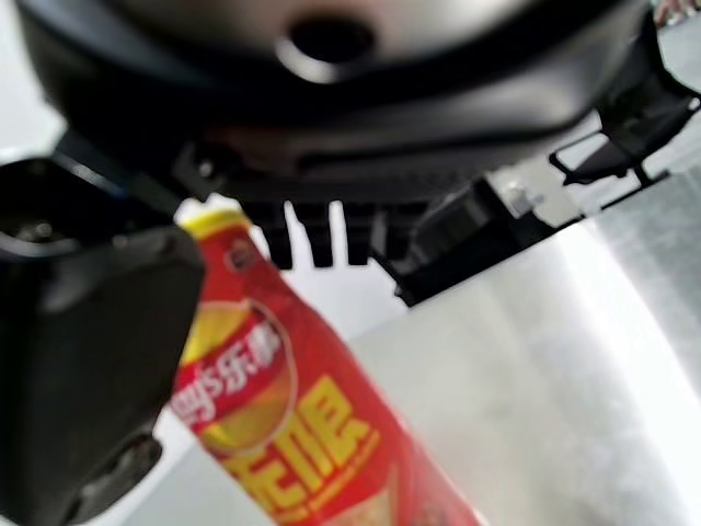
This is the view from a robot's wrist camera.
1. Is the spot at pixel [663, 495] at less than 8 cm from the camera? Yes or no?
no
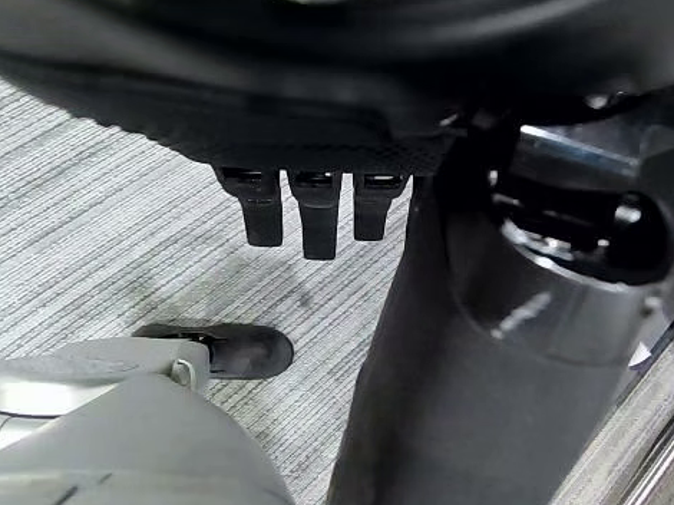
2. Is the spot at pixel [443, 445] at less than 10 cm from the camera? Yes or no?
yes
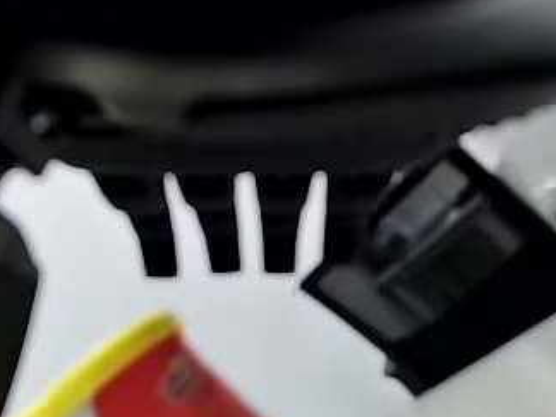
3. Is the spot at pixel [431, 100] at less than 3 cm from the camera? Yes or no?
no
